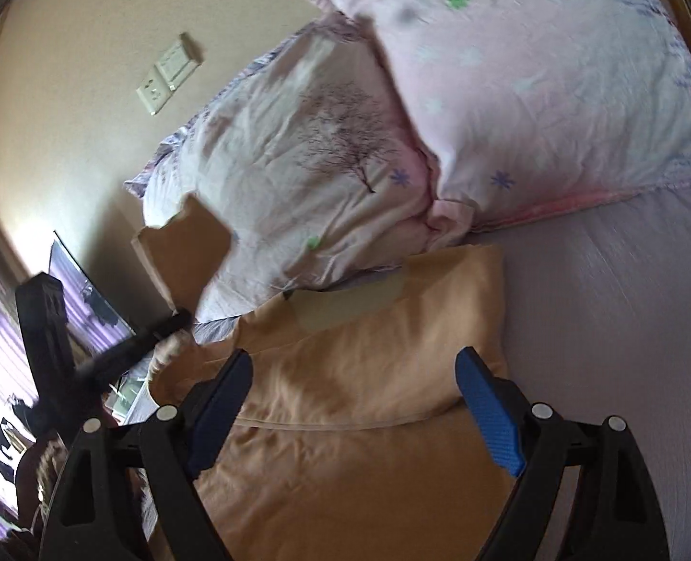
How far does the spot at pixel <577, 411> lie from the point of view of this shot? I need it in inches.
It's 5.4 in away.
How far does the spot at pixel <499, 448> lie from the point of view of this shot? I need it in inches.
It's 2.7 in away.
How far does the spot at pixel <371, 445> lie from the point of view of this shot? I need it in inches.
It's 8.0 in away.
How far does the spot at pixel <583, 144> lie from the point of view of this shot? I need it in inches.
It's 7.6 in away.
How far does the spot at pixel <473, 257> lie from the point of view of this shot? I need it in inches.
It's 11.0 in away.
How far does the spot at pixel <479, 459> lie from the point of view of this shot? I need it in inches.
It's 6.0 in away.
